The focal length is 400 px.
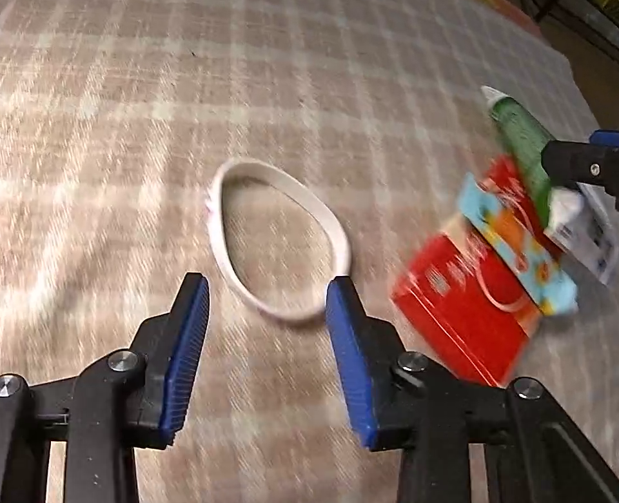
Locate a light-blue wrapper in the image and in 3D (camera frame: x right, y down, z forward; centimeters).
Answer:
(518,246), at (11.4, 0.1, 19.6)

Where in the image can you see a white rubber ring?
(279, 233)

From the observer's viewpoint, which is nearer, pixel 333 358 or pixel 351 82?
pixel 333 358

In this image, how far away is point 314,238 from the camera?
7.27 inches

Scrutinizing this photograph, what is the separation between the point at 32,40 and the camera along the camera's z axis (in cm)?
15.9

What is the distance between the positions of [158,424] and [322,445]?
0.349 feet

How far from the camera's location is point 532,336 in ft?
0.718

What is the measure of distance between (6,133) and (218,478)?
0.588 ft

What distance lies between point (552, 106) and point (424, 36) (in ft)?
0.593

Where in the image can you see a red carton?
(469, 301)

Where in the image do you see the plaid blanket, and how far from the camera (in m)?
[147, 49], 0.185 m

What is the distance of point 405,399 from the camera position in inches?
3.02

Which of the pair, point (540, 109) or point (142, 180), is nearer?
point (142, 180)

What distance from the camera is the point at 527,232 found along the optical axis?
20.6 centimetres

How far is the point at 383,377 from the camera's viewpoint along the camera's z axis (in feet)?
0.267

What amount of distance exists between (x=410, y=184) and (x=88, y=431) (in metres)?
0.201

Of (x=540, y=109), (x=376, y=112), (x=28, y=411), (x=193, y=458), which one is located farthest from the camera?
(x=540, y=109)

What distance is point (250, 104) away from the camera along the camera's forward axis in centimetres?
19.7

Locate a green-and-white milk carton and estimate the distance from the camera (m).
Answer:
[524, 146], 0.216 m

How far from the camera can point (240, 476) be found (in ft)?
0.452

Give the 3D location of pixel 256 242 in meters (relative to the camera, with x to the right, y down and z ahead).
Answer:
(-0.023, -0.004, 0.173)

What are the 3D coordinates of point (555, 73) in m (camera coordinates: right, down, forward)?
(0.324, -0.207, 0.401)
